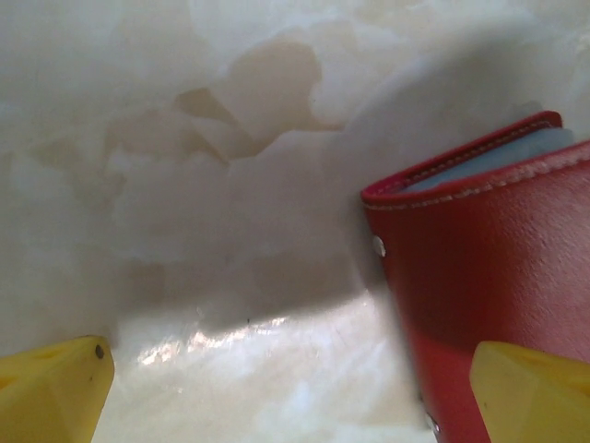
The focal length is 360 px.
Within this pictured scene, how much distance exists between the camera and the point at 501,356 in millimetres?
82

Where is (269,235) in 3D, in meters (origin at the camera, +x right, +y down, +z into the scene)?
(-0.006, 0.003, 0.106)

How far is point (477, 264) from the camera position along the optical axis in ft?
0.305

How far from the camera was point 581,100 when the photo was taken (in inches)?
4.95

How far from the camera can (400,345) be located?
0.127 m

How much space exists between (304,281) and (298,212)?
0.86 inches

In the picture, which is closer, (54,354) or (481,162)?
(54,354)

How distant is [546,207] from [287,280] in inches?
2.75

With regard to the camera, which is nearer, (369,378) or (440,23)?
(440,23)

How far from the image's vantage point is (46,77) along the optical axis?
8.4 cm

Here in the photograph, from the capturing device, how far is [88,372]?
3.30 inches

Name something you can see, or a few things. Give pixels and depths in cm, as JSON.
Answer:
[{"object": "red cover", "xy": [479, 268], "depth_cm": 9.3}]

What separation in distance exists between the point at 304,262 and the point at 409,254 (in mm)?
31

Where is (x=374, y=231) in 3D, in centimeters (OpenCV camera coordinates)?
(2.6, 0.2, 10.9)

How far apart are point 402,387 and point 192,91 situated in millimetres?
121

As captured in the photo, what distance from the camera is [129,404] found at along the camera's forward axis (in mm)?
106

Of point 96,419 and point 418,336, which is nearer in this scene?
point 96,419

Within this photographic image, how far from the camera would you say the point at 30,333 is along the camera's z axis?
9.5cm
